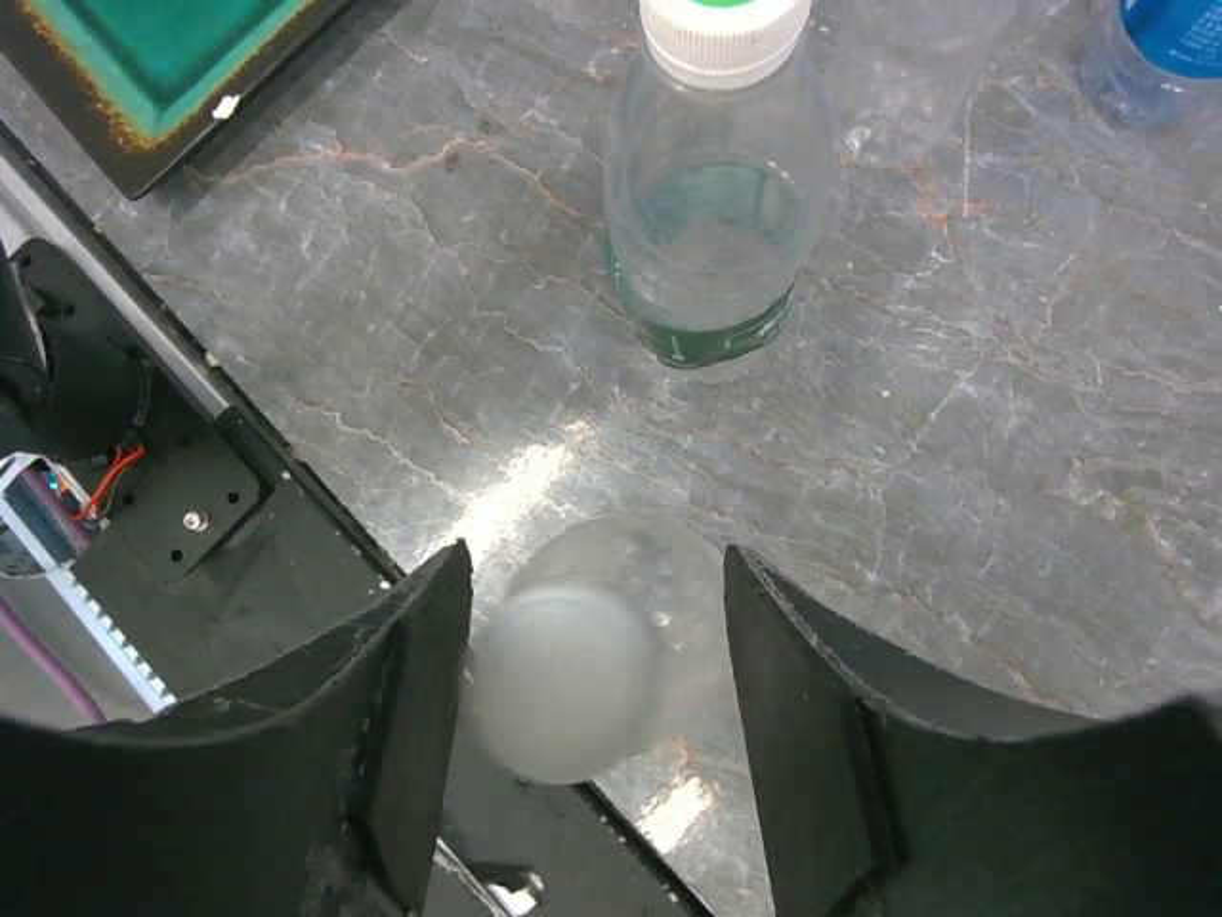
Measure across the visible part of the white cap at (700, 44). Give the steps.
Real span ≈ 2.7 cm
Edges: (648, 44), (795, 44)
Apparent span = 795 - 648 = 147 px
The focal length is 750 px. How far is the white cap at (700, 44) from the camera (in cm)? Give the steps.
Distance = focal length × real span / apparent span = 750 × 2.7 / 147 = 13.8 cm
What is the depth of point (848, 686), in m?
0.08
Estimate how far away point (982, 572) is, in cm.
32.5
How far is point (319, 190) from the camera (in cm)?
38.7
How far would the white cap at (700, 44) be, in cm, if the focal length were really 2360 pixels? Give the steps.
Distance = focal length × real span / apparent span = 2360 × 2.7 / 147 = 43.3 cm
